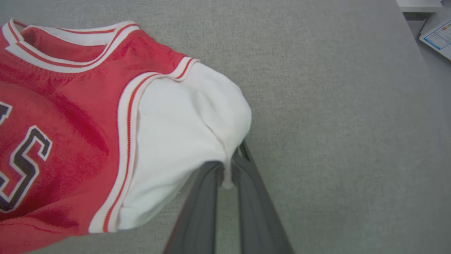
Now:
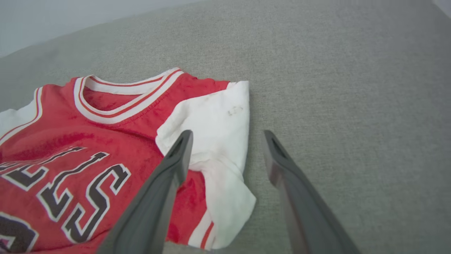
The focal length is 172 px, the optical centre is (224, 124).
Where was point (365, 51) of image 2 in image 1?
[304, 30]
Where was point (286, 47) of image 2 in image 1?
[225, 19]
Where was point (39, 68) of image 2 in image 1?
out of view
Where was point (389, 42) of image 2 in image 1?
[330, 22]
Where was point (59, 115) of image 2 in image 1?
out of view
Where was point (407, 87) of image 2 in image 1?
[335, 73]
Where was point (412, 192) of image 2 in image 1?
[318, 174]
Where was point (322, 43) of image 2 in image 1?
[264, 17]
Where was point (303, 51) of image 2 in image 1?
[242, 25]
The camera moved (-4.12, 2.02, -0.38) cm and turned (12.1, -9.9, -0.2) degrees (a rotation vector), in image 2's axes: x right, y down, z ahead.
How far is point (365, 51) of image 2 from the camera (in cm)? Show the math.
In image 1: (304, 30)
Lens distortion: too large to triangulate
Depth by eye ≈ 19.5 cm
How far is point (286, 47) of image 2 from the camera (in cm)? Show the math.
In image 1: (225, 19)
Lens distortion: small
Without the rotation = (225, 19) rotated by (-12.1, 9.9, 0.2) degrees = (254, 63)
Shift in x = 254 - 286 = -32 px
Pixels from centre = 254 - 224 = 30 px
Depth = (focal length × move right - pixels from centre × move ahead) / shift = (172 × (-4.12) - 30 × (-0.38)) / (-32) = (-708.64 - (-11.4)) / (-32) = -697.24 / (-32) = 21.8 cm
